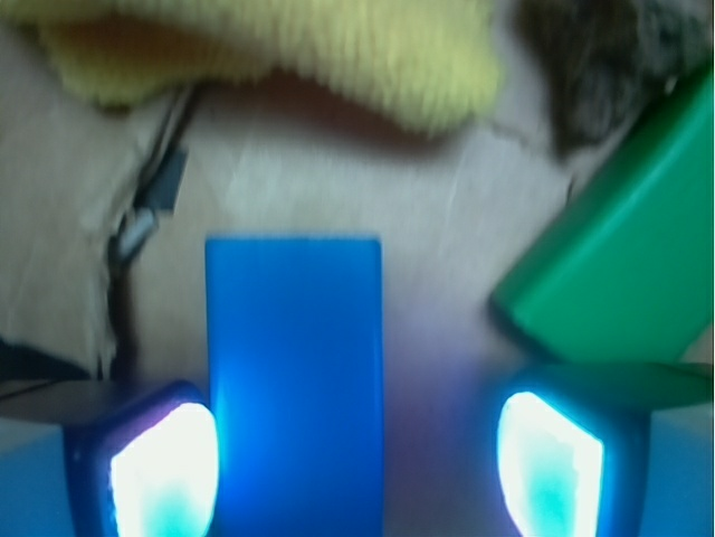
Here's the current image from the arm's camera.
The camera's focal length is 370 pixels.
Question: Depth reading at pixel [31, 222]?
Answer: 2.8 inches.

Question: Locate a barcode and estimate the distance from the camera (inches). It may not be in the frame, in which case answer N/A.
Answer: N/A

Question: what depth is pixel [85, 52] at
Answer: 2.3 inches.

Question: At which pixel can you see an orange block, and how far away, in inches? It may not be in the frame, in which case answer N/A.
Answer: N/A

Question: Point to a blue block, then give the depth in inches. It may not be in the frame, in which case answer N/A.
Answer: [295, 370], 2.4 inches

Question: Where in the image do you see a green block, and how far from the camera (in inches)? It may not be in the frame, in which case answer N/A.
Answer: [625, 270], 2.3 inches

